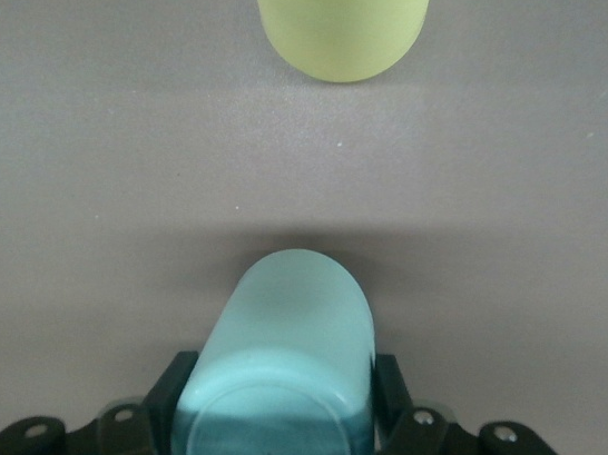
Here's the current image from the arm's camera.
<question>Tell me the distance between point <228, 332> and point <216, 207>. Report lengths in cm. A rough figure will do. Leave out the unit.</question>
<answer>8</answer>
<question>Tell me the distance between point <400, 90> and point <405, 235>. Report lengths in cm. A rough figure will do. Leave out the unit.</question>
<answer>7</answer>
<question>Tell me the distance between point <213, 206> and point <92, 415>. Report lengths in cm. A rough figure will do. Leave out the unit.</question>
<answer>13</answer>
